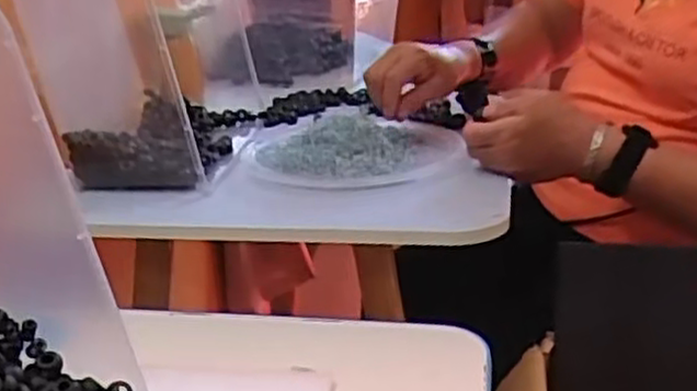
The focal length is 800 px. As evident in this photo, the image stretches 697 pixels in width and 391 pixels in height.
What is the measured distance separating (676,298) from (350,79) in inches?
26.65

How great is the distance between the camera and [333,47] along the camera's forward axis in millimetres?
1330

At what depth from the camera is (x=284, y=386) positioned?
591 millimetres

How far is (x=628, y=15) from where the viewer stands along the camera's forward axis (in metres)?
0.84

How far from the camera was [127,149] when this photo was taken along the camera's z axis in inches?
32.95

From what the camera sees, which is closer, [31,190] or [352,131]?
[31,190]

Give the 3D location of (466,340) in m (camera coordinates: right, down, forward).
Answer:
(0.097, 0.119, 0.653)

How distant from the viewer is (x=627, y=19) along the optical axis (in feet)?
2.74

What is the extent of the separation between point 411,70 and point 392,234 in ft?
0.83

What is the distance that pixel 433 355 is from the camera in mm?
643

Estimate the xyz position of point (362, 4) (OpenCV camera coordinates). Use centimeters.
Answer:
(1.9, -27.4, 116.3)

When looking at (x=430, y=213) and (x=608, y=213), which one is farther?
(x=608, y=213)

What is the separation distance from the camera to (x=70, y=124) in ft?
3.39

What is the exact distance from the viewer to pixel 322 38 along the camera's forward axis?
131.0 cm

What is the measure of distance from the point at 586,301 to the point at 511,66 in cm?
36.9

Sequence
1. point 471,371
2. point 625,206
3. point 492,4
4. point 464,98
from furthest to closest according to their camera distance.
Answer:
point 492,4 > point 464,98 > point 625,206 > point 471,371

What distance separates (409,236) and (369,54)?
684 millimetres

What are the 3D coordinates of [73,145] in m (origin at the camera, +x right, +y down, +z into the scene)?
(-0.287, -0.053, 0.831)

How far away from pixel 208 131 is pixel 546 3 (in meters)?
0.44

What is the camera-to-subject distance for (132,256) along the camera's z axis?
32.68 inches

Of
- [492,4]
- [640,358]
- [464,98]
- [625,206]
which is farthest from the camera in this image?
[492,4]

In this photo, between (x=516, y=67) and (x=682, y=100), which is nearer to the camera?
(x=682, y=100)

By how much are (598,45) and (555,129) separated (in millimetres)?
218
